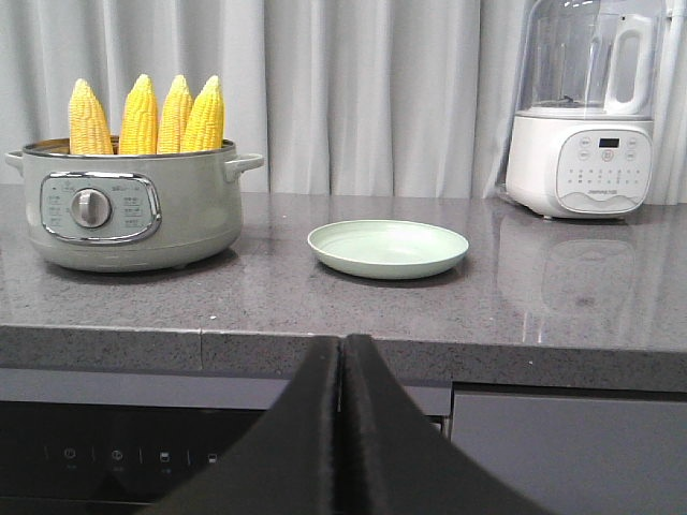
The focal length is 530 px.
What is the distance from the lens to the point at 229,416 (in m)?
0.508

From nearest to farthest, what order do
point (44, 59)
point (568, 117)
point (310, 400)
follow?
1. point (310, 400)
2. point (568, 117)
3. point (44, 59)

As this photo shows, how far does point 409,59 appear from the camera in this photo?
3.345 feet

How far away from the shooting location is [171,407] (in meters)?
0.509

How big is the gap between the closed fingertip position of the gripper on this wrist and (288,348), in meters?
0.362

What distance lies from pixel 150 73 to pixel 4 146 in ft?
1.133

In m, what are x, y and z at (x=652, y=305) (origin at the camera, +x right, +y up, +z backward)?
(0.316, -0.067, -0.553)

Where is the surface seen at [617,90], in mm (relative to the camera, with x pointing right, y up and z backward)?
(440, 242, -867)

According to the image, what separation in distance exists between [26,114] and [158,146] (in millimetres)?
554

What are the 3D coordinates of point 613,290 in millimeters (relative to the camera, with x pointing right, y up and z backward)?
(295, -55, -591)

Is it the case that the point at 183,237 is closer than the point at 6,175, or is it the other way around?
the point at 183,237

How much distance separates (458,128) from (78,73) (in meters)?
0.749

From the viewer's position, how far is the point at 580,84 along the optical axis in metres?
0.891

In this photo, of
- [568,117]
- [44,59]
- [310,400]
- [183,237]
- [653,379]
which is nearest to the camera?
[310,400]

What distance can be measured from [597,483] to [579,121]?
54.4 centimetres

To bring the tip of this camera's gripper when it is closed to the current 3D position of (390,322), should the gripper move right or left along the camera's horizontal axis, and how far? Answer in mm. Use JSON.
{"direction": "right", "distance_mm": 43}

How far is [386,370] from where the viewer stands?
0.326 feet

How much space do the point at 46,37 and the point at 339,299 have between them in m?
0.849

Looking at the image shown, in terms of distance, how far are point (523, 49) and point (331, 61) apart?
353 millimetres

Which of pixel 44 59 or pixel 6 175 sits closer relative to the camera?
pixel 44 59

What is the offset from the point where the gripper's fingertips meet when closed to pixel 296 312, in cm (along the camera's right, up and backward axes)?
(-4.6, -4.0, -39.3)

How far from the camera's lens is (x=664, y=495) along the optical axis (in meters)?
0.510

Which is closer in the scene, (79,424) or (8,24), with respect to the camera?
(79,424)

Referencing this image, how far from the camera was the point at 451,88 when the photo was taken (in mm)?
1011

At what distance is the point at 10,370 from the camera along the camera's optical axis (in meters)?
0.500

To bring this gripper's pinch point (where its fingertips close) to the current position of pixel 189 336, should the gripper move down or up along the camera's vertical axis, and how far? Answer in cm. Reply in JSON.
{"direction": "down", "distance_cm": 5.5}

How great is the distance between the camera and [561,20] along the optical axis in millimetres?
893
